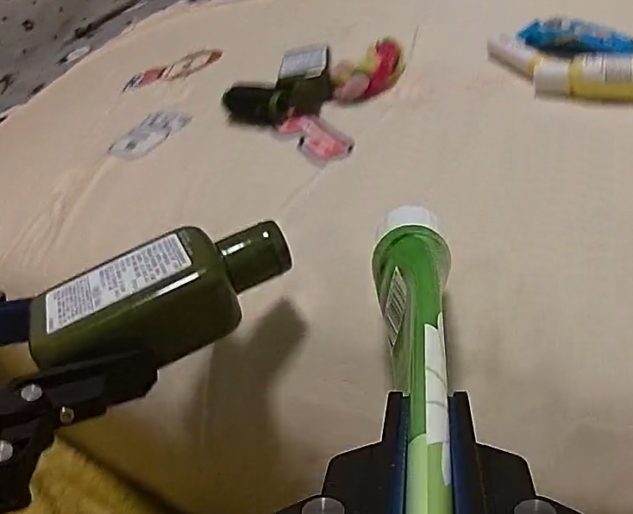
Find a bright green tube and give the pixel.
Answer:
(418, 335)

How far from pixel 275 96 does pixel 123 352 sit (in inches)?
9.28

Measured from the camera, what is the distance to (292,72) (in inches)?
14.54

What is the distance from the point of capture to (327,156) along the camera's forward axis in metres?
0.32

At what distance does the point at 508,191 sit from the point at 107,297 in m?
0.19

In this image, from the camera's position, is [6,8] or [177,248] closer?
[177,248]

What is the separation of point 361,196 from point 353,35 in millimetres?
284

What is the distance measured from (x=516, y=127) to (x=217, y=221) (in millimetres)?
186

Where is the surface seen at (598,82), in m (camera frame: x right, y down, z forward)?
(0.176, -0.116, 0.295)

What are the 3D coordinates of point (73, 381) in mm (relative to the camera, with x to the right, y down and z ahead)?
(-80, 38, 156)

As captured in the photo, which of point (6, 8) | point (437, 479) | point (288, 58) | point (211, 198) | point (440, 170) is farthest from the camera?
point (6, 8)

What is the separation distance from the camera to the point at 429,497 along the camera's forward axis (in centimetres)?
8.1

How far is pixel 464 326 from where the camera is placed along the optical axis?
0.20 metres

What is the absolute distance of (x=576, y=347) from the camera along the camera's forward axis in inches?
7.12

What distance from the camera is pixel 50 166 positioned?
1.486 ft

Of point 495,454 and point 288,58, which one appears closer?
point 495,454

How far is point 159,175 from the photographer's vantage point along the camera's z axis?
1.176ft

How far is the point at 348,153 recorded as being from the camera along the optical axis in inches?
12.59
